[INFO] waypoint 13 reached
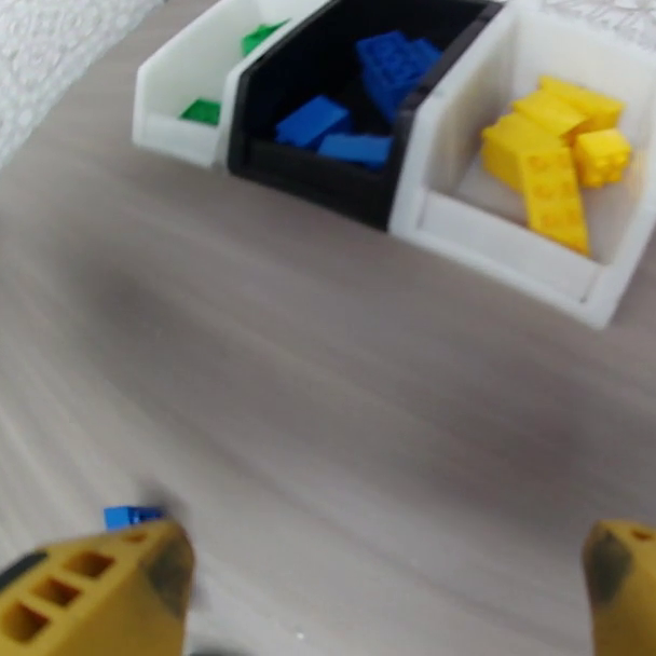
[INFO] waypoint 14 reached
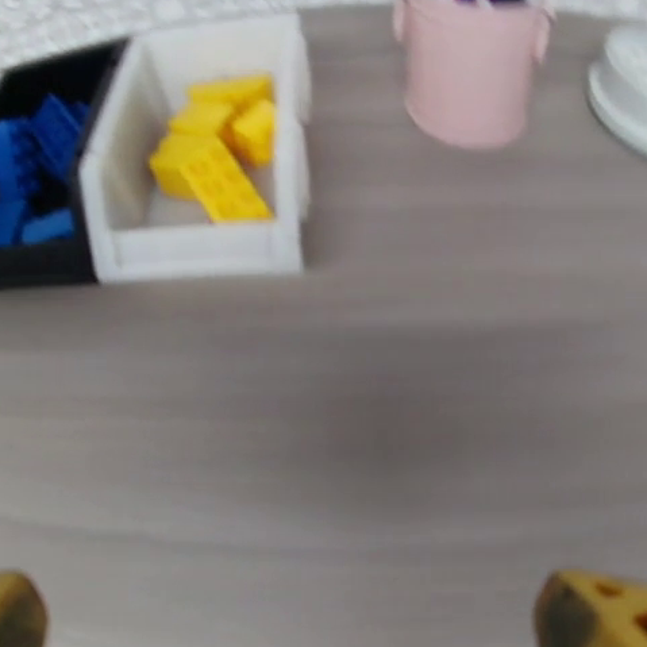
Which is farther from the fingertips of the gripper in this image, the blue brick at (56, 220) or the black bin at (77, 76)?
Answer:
The black bin.
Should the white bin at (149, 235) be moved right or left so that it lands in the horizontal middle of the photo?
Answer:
Right.
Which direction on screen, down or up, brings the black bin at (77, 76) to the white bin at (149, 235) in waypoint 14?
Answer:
Down.
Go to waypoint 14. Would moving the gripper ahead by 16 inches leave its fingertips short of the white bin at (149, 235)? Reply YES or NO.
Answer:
NO.
